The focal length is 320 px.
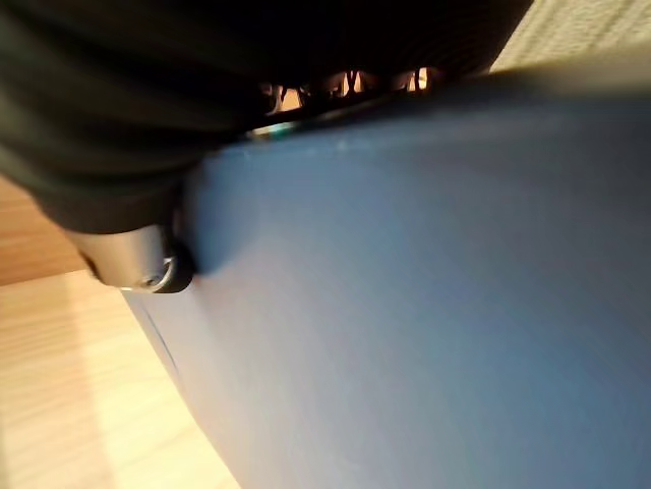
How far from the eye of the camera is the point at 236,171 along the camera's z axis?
2.69 inches

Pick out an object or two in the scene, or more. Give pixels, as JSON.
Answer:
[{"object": "blue cover", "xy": [427, 307]}]

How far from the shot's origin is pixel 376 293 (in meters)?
0.056

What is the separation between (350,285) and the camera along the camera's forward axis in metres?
0.060

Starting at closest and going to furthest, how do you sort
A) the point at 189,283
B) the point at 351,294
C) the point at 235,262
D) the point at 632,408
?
the point at 632,408 → the point at 351,294 → the point at 235,262 → the point at 189,283

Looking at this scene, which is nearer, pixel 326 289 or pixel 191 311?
pixel 326 289

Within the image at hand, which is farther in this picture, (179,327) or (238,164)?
(179,327)

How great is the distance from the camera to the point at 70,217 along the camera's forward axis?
0.071 m

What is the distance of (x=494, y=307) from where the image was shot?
0.044 m

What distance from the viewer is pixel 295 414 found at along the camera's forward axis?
97 mm

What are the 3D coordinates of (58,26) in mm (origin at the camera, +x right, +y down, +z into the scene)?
(-32, -30, 41)

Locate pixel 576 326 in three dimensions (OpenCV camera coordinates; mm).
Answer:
(32, 8, 38)

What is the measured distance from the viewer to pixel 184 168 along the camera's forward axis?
7.7 centimetres

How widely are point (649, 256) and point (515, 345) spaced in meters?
0.018

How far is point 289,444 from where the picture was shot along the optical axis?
0.358 feet

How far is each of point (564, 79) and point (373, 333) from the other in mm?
45

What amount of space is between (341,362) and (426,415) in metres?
0.020
